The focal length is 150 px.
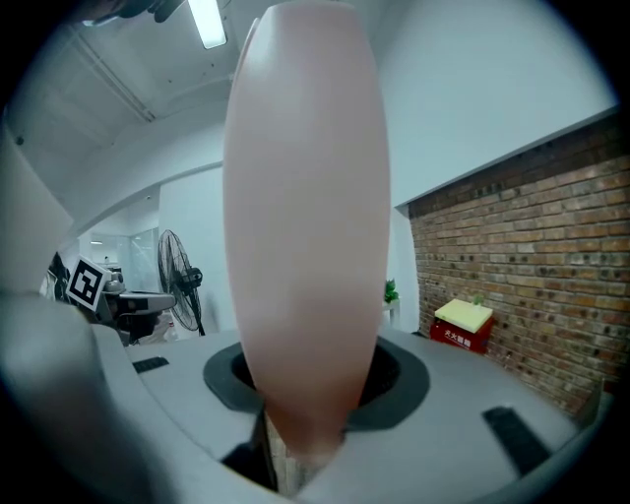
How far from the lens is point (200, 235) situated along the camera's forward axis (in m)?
1.157

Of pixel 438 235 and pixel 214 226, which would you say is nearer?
pixel 438 235

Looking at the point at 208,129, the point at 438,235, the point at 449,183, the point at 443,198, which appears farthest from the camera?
the point at 208,129

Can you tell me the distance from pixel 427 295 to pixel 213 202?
6.943 ft

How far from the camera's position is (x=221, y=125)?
1.139 m

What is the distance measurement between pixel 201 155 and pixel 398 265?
2.208 metres

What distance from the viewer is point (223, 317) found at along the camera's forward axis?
118.6 centimetres

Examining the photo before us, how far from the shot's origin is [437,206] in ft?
3.029

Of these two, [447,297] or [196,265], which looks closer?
[447,297]

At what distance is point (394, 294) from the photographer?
79.4 cm

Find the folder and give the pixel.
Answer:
(305, 226)

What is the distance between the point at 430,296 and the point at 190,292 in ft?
6.368

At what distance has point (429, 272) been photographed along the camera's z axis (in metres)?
1.086

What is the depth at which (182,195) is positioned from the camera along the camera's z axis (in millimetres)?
1124

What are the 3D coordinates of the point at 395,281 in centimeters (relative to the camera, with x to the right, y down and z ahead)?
(72.9, 27.8, 126.9)

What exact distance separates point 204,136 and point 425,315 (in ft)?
9.428

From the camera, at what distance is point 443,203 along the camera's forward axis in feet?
2.835

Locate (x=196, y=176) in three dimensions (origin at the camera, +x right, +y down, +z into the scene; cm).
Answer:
(-117.5, -72.9, 113.5)
